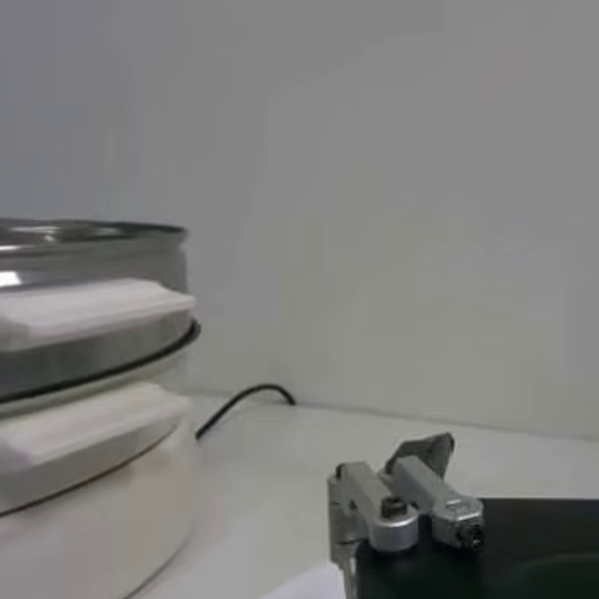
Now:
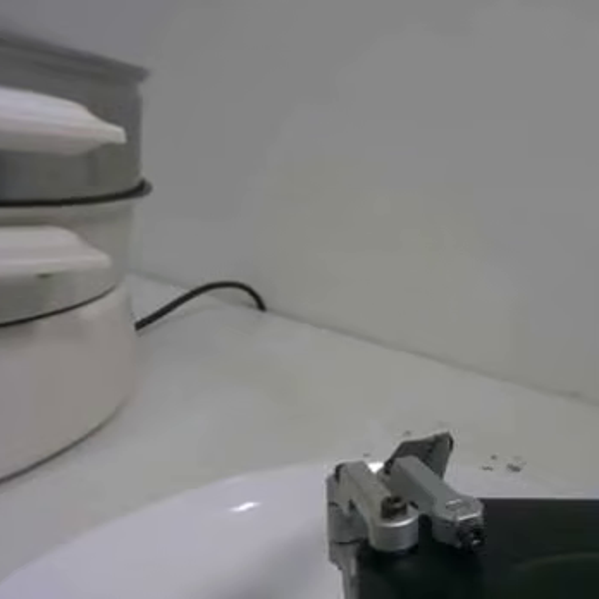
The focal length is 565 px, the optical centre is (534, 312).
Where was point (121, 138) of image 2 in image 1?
[192, 304]
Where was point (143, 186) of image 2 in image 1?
[195, 326]
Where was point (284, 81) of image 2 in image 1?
[286, 199]
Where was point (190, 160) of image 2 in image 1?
[209, 280]
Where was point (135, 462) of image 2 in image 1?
[220, 567]
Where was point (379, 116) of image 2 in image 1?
[375, 216]
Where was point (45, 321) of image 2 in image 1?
[138, 461]
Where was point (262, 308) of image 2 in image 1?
[292, 403]
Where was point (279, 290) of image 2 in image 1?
[306, 383]
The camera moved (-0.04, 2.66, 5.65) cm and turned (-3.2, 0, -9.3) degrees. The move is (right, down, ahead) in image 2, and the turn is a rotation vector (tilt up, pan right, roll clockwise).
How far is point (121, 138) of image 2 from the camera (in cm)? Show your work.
Match in image 1: (192, 304)
Lens distortion: small
Without the rotation = (192, 304) rotated by (3.2, 0, 9.3) degrees = (199, 217)
Parallax in y = 217 − 138 = 79 px
Pixels from centre = 217 − 312 = -95 px
Depth = (focal length × move down − pixels from centre × move ahead) ÷ parallax = (565 × 2.66 − (-95) × 5.65) ÷ 79 = (1502.9 − (-536.75)) ÷ 79 = 2039.65 ÷ 79 = 25.8 cm
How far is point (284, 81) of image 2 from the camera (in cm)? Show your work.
Match in image 1: (286, 199)
Lens distortion: small
Without the rotation = (286, 199) rotated by (3.2, 0, 9.3) degrees = (307, 126)
Parallax in y = 126 − 81 = 45 px
Pixels from centre = 126 − 312 = -186 px
Depth = (focal length × move down − pixels from centre × move ahead) ÷ parallax = (565 × 2.66 − (-186) × 5.65) ÷ 45 = (1502.9 − (-1050.9)) ÷ 45 = 2553.8 ÷ 45 = 56.8 cm
